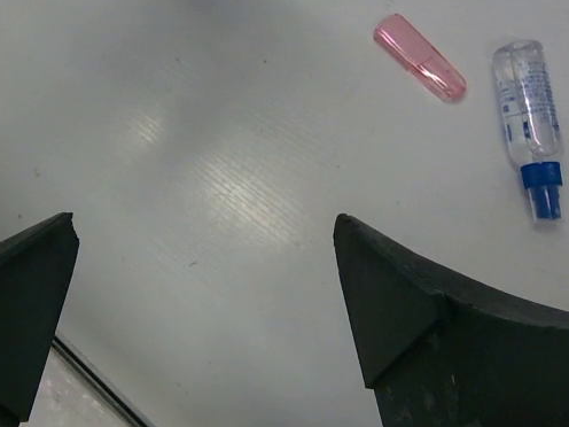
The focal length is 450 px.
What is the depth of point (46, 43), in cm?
43.3
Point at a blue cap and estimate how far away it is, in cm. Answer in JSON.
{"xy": [540, 179], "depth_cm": 30.2}
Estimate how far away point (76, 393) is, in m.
0.338
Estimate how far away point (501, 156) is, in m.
0.332
